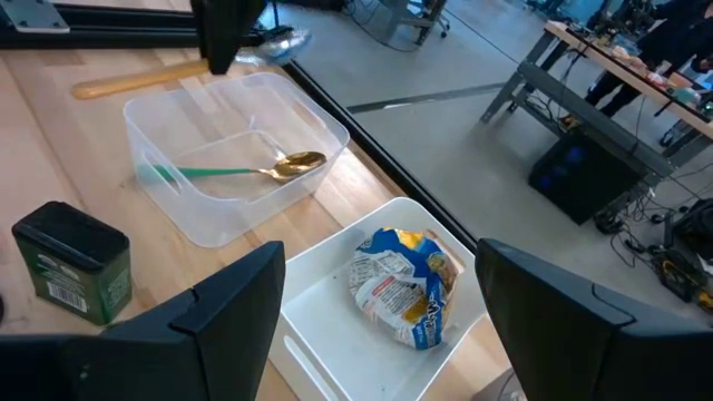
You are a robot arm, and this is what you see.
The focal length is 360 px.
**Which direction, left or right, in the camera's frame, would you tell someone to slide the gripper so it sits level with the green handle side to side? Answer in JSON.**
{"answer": "left"}

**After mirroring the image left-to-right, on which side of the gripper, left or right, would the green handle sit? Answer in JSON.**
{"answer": "right"}

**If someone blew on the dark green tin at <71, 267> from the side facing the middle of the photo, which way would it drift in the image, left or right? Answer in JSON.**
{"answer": "left"}

